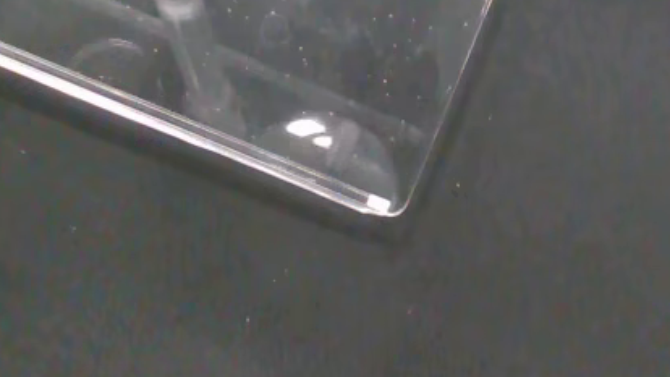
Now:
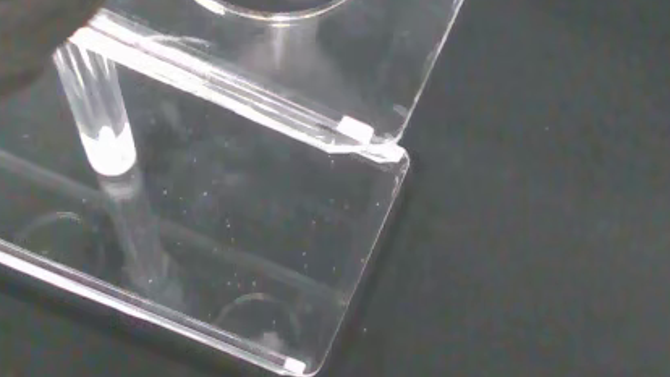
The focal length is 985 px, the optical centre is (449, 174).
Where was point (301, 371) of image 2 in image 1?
[386, 209]
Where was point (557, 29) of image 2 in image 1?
out of view
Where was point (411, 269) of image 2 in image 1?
[504, 100]
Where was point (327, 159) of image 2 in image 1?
out of view
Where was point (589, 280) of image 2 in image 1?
out of view
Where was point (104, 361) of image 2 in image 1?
[170, 196]
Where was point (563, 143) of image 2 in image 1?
out of view
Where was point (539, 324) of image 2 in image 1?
[647, 163]
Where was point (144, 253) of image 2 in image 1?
[208, 78]
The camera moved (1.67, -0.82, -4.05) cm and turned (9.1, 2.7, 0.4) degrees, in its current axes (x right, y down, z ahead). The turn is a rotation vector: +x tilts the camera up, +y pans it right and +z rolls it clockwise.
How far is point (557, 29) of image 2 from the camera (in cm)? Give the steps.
In image 1: out of view, so can't triangulate
Estimated depth: about 42.0 cm
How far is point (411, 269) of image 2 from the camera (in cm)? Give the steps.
In image 1: (504, 100)
Lens distortion: small
With the camera's turn undone = (504, 100) rotated by (-9.1, -2.7, -0.4) degrees = (457, 257)
Disparity in x = 457 - 411 = 46 px
Pixels from centre = 457 - 449 = 8 px
Depth = (focal length * move right - pixels from centre * move ahead) / disparity = (985 * 1.67 - 8 * (-4.05)) / 46 = (1644.95 - (-32.4)) / 46 = 1677.35 / 46 = 36.5 cm
